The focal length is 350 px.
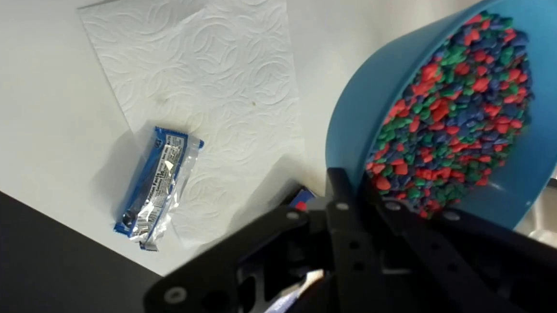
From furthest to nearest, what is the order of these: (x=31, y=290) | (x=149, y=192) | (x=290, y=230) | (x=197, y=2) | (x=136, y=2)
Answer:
1. (x=31, y=290)
2. (x=149, y=192)
3. (x=197, y=2)
4. (x=136, y=2)
5. (x=290, y=230)

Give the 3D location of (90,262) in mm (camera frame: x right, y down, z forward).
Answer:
(-204, 116, 386)

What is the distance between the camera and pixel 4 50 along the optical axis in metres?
0.271

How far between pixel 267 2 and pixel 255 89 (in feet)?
0.286

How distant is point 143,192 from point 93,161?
54 mm

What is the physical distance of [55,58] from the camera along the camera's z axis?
0.943 feet

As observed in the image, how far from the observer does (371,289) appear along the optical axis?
78mm

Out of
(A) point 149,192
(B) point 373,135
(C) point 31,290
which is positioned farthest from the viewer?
(C) point 31,290

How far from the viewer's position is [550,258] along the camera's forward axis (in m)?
0.098

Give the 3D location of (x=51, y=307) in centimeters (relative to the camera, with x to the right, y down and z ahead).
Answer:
(-24.8, 16.6, 38.9)

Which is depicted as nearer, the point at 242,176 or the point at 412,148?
the point at 412,148

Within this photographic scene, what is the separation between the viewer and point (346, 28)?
0.394 m

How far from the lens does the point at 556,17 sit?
0.534 feet

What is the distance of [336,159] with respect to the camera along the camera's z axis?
6.71 inches

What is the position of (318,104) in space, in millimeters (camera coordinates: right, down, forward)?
(48, -63, 423)

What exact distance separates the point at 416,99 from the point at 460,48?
31 millimetres

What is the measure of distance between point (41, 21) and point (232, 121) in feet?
0.603

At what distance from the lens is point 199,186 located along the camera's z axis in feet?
1.312

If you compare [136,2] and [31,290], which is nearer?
[136,2]

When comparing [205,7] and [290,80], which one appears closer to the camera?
[205,7]

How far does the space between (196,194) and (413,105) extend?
0.281 meters

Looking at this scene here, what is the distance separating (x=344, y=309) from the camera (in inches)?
2.84

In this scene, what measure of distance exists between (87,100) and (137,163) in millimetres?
77
